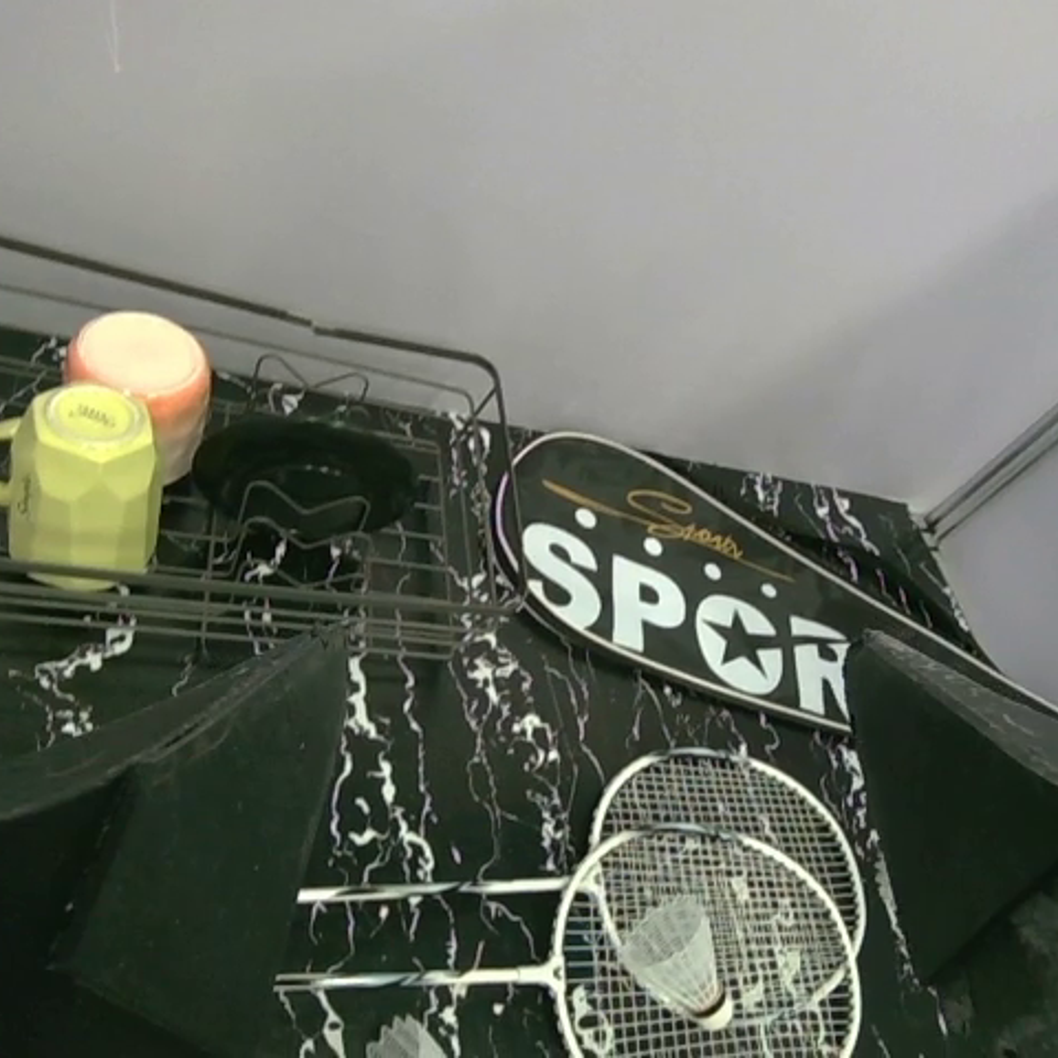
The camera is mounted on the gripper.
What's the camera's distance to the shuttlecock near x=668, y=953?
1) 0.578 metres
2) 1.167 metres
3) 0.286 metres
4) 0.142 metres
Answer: 1)
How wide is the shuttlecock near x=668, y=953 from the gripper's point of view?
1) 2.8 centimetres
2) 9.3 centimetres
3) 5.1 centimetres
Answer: 3)
